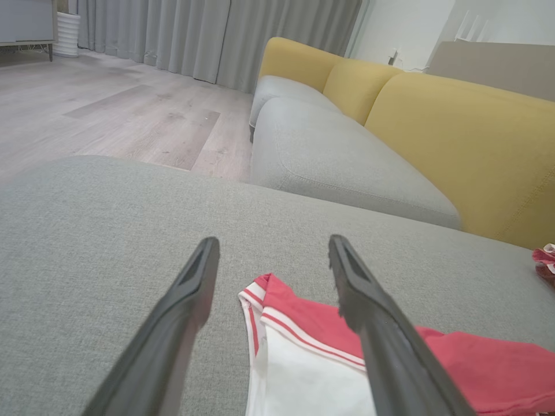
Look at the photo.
Locate a cushion with one point.
[273, 244]
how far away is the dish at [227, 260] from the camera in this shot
Not found.
Give the depth of the yellow backrest at [480, 144] relative to the camera.
About 0.857 m.
